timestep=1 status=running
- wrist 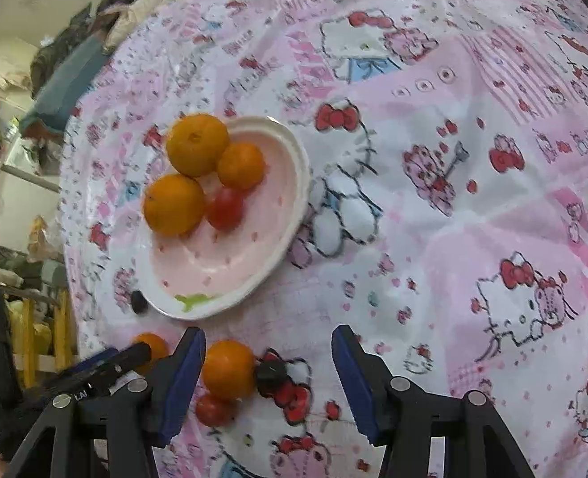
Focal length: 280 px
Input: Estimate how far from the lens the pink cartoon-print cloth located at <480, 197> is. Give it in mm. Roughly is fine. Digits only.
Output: 155
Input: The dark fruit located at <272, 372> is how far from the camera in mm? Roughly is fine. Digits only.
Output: 167
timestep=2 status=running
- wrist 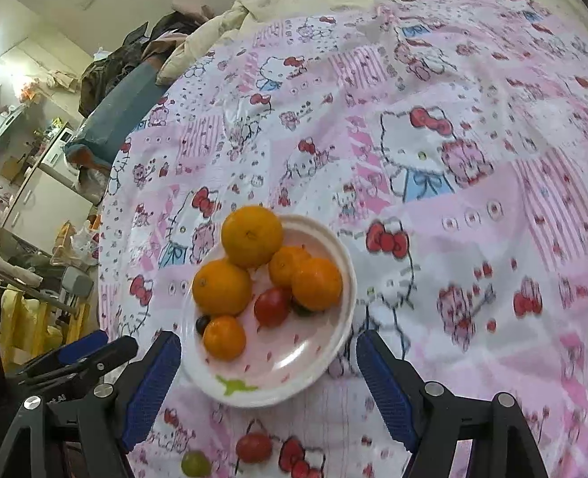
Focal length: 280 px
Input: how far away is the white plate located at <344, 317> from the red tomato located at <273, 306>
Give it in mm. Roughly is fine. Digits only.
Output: 68
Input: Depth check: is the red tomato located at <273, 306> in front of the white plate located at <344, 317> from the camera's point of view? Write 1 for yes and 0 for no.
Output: 0
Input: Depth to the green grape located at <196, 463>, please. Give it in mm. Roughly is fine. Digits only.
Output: 188
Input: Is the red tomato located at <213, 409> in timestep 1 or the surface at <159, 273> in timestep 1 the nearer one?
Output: red tomato located at <213, 409> in timestep 1
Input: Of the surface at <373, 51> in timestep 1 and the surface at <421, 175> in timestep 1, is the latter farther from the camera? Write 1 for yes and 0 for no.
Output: 0
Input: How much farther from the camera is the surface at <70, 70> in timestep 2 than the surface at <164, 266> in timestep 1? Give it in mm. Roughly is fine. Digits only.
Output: 1558
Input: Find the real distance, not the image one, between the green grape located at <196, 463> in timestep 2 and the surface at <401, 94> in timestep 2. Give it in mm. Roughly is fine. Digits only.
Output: 482
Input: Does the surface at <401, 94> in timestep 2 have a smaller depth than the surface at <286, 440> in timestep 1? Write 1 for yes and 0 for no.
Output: 0
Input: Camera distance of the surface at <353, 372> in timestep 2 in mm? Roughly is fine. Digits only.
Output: 195
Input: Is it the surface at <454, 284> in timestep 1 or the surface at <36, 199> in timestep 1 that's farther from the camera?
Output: surface at <36, 199> in timestep 1
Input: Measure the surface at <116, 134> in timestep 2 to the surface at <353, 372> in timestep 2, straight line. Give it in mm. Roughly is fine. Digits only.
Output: 618
